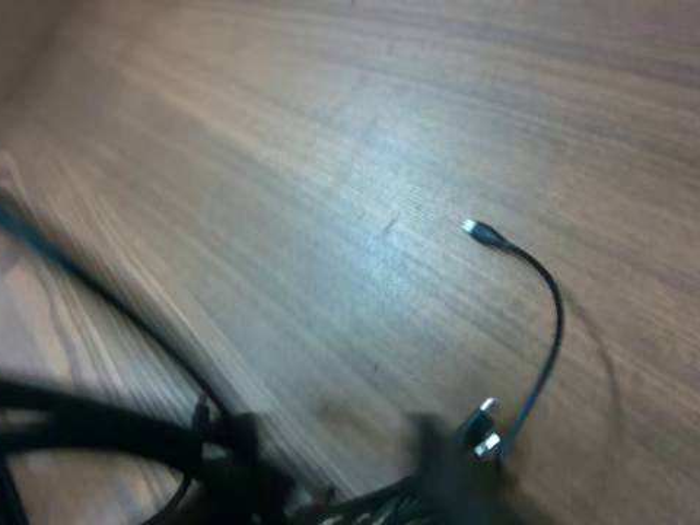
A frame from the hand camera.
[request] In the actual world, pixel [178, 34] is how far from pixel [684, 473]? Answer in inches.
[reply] 23
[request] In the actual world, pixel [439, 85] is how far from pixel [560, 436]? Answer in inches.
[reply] 9
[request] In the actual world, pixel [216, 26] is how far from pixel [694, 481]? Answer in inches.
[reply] 21
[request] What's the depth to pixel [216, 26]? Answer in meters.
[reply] 0.50
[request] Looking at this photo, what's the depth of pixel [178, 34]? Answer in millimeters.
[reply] 528
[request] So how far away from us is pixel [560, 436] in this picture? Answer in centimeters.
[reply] 22
